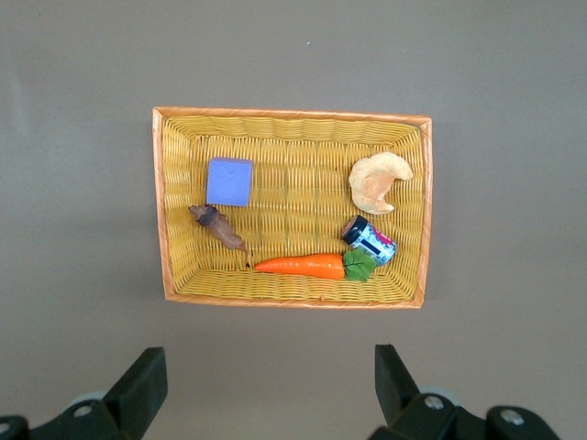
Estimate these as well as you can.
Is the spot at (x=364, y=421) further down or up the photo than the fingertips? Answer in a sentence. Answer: In the photo, the spot at (x=364, y=421) appears further down.
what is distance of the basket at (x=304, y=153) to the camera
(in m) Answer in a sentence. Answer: The camera sees the basket at (x=304, y=153) at a depth of 0.551 metres.
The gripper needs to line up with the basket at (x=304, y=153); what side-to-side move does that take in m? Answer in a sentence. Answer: Lining my fingers up with the basket at (x=304, y=153) takes a sideways move of 0.029 metres right.
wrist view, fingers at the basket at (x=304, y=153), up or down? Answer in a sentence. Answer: To aim directly at the basket at (x=304, y=153), the end effector must shift, in its own camera frame, up.
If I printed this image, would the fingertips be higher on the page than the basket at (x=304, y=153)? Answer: No.
